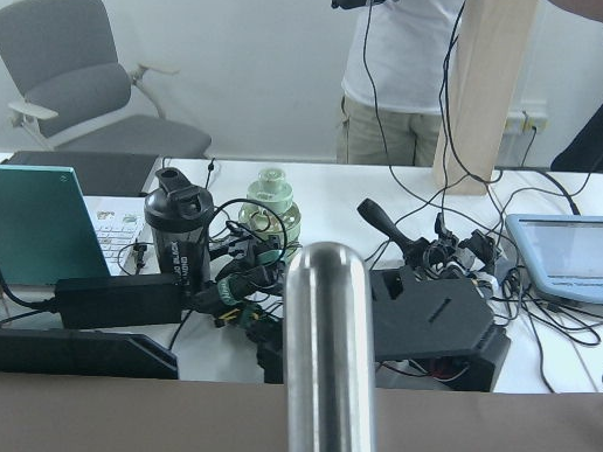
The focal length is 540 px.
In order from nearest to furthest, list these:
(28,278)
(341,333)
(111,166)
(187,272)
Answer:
(341,333) < (187,272) < (28,278) < (111,166)

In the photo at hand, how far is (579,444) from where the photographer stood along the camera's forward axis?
0.52 meters

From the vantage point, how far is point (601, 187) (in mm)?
1108

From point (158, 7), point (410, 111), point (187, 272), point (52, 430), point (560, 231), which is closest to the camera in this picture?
point (52, 430)

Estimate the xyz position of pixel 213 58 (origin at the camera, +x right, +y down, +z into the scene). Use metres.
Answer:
(-0.359, -0.681, 2.218)

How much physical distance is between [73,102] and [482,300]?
69.77 inches

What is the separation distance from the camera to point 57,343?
56.9cm

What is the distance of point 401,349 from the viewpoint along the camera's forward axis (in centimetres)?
57.9

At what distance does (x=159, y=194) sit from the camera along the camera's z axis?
689mm

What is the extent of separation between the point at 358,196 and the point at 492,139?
25.9 cm

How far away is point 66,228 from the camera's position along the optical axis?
0.73 metres

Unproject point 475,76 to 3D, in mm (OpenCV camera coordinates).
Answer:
(284, -245, 897)

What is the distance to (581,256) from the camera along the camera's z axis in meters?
0.91

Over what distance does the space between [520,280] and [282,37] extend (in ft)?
5.29

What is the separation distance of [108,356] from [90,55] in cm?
178.5

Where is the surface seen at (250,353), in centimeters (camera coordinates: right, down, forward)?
(-6.7, 16.8, 71.6)

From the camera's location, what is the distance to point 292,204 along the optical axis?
0.82m

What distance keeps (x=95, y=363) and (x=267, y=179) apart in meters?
0.35

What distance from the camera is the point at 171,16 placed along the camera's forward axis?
2.14 metres

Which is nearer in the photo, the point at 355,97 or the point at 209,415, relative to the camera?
the point at 209,415

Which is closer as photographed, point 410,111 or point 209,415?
point 209,415

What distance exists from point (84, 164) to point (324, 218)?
1.739 feet

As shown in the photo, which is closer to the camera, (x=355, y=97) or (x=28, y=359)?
(x=28, y=359)
